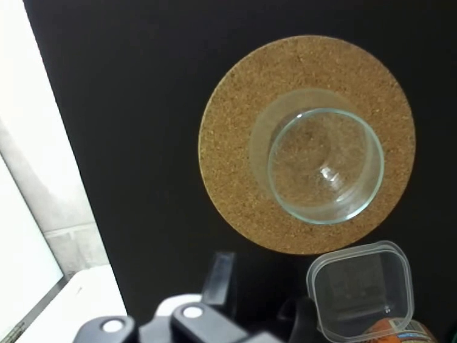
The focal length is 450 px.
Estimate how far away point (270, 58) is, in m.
0.351
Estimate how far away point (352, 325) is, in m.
0.416
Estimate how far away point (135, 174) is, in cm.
37.8
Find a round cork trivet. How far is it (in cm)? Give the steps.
Pixel: (310, 61)
Edge pixels: (306, 36), (306, 253)
Size in pixels = 253 − 36 = 217 px
Real size ≈ 18.1 cm
Distance from the camera = focal length × real size ÷ size in pixels = 450 × 18.1 ÷ 217 = 37.5 cm
